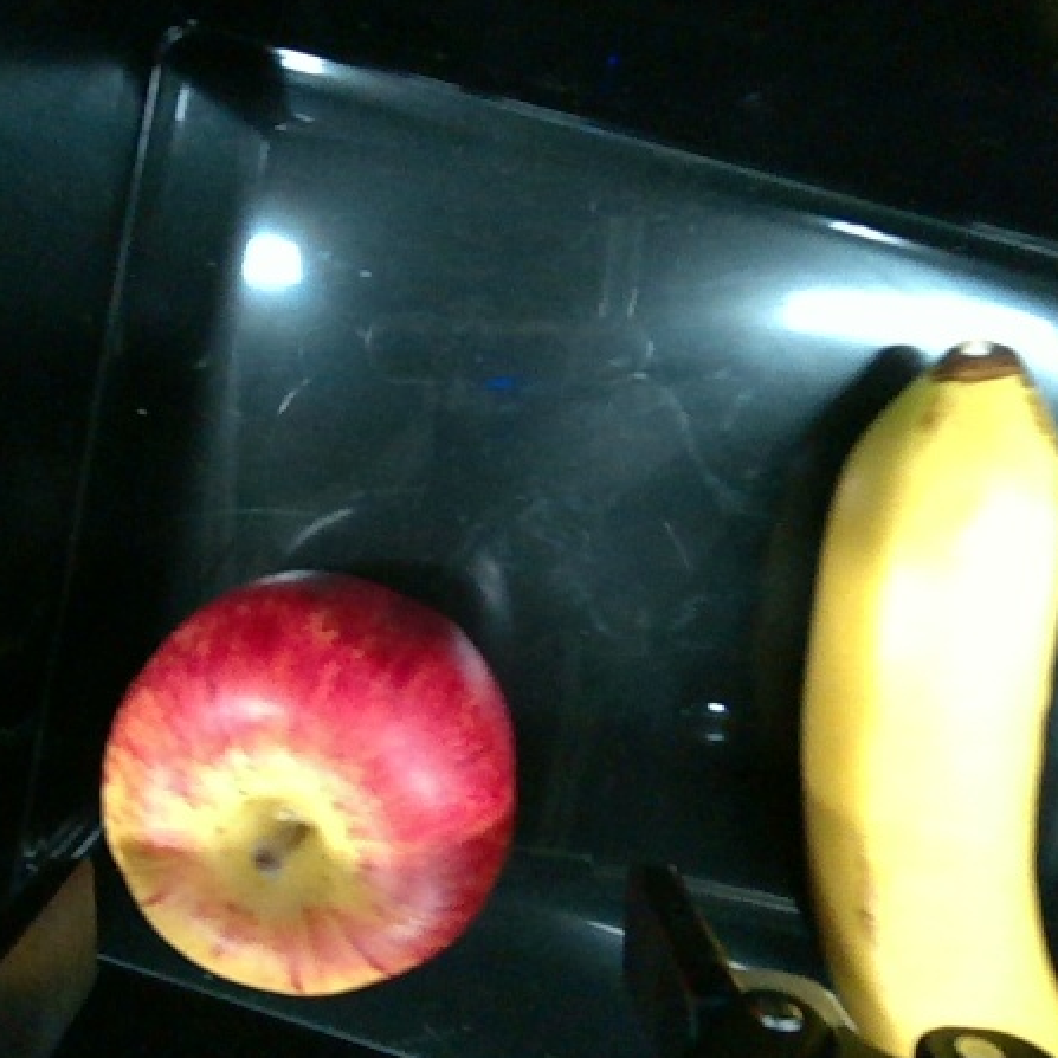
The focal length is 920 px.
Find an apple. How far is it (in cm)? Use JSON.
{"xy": [308, 782], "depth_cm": 14.4}
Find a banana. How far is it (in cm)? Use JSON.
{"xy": [929, 746], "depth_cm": 15.8}
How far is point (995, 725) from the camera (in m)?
0.16
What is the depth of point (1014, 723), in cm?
15.6
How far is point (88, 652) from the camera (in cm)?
21.7
